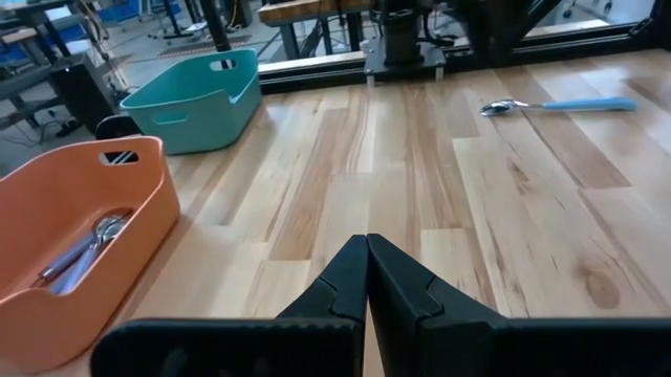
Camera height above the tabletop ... 8.2 inches
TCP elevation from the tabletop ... 4.9 inches
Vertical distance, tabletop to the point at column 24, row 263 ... 0.6 inches
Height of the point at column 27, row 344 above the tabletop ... 1.4 inches
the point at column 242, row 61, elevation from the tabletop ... 2.4 inches
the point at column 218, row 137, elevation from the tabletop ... 0.7 inches
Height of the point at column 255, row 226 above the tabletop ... 0.0 inches
